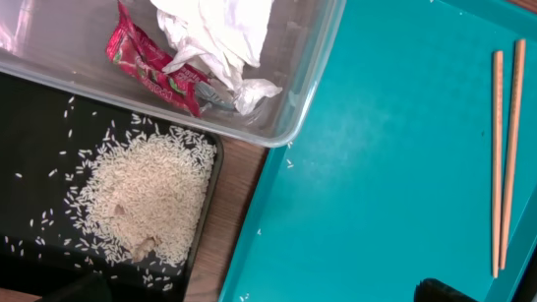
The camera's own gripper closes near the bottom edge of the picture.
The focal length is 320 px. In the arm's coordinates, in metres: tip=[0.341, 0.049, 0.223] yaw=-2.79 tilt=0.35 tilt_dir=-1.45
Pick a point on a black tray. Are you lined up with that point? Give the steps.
Black tray: pixel (8, 109)
Where the gripper would land: (244, 185)
Offset right in the image ≈ -0.220 m
Offset up in the image ≈ 0.071 m
Image right, in the arm's axes = (cos(yaw), sin(yaw)) = (cos(-2.79), sin(-2.79)) = (-0.939, -0.344)
Image up, in the arm's axes = (-sin(yaw), cos(yaw)) = (0.344, -0.939)
Move = offset right · image right + offset up · image up = -0.220 · (-0.939, -0.344) + 0.071 · (0.344, -0.939) = (0.231, 0.009) m
New position = tip + move = (0.341, 0.049) + (0.231, 0.009) = (0.572, 0.058) m
Distance to move = √(0.231² + 0.009²) = 0.231 m
Lined up (within 0.02 m)? 0.231 ≥ 0.02, so no
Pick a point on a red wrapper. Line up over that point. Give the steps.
Red wrapper: pixel (135, 53)
Where the gripper would land: (244, 185)
Offset right in the image ≈ -0.089 m
Offset up in the image ≈ 0.112 m
Image right, in the arm's axes = (cos(yaw), sin(yaw)) = (cos(-2.79), sin(-2.79)) = (-0.939, -0.344)
Image up, in the arm's axes = (-sin(yaw), cos(yaw)) = (0.344, -0.939)
Move = offset right · image right + offset up · image up = -0.089 · (-0.939, -0.344) + 0.112 · (0.344, -0.939) = (0.122, -0.075) m
New position = tip + move = (0.341, 0.049) + (0.122, -0.075) = (0.463, -0.026) m
Distance to move = √(0.122² + (-0.075)²) = 0.143 m
Already lined up (within 0.02 m)? 0.143 ≥ 0.02, so no
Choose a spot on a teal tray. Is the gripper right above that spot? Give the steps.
Teal tray: pixel (368, 217)
Where the gripper would land: (244, 185)
Offset right in the image ≈ 0.131 m
Offset up in the image ≈ -0.033 m
Image right, in the arm's axes = (cos(yaw), sin(yaw)) = (cos(-2.79), sin(-2.79)) = (-0.939, -0.344)
Image up, in the arm's axes = (-sin(yaw), cos(yaw)) = (0.344, -0.939)
Move = offset right · image right + offset up · image up = 0.131 · (-0.939, -0.344) + (-0.033) · (0.344, -0.939) = (-0.134, -0.014) m
New position = tip + move = (0.341, 0.049) + (-0.134, -0.014) = (0.207, 0.035) m
Distance to move = √((-0.134)² + (-0.014)²) = 0.135 m
Lined up (within 0.02 m)? 0.135 ≥ 0.02, so no
